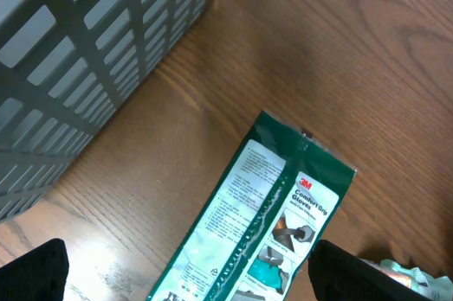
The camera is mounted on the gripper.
1. Within 50 mm, is the end effector aimed at the grey basket at (x=4, y=121)? Yes or no?
no
2. What's the remaining forward stroke to the grey basket at (x=4, y=121)? (in millimetres) Roughly is fine. Just the number.
50
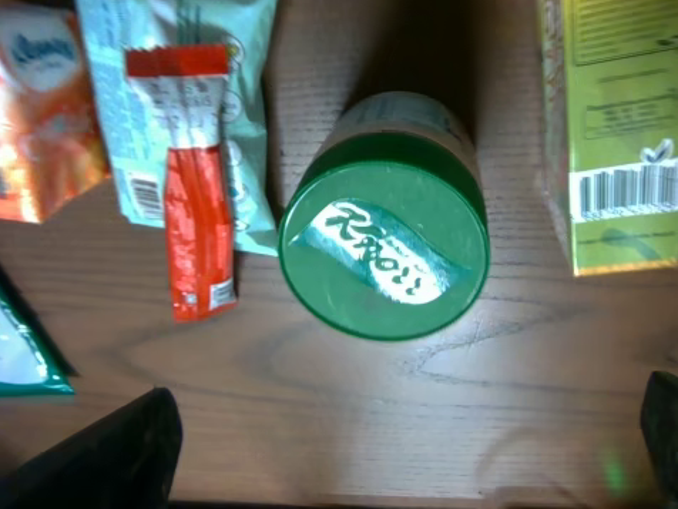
3. What's the remaining forward stroke to the green tea carton at (x=621, y=40)? (in millimetres) Roughly is fine. Just the number.
73
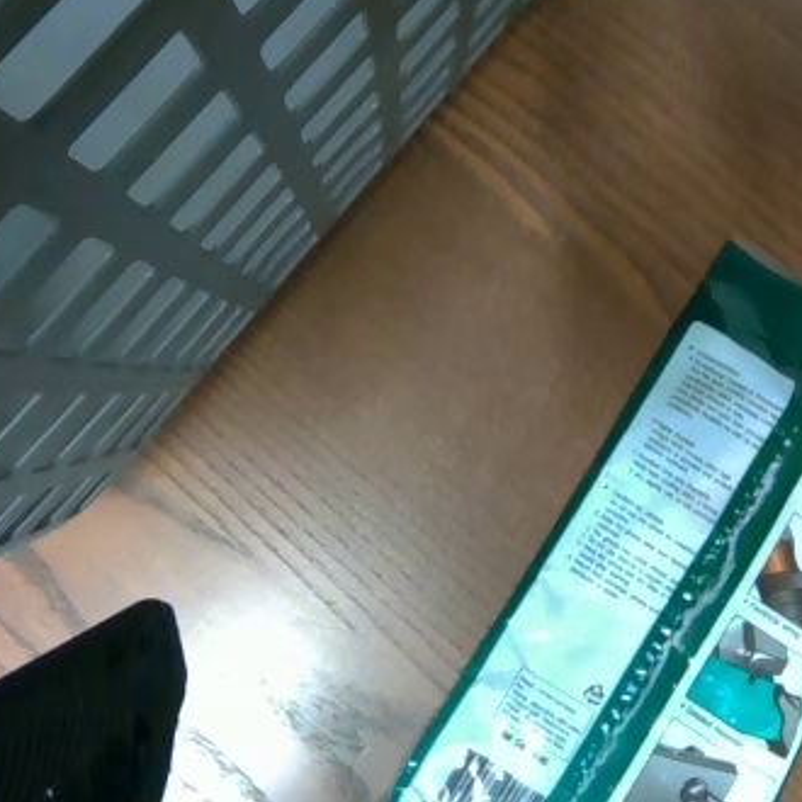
4. What's the remaining forward stroke to the grey basket at (x=15, y=266)? (in millimetres) Roughly is fine. Just the number.
52
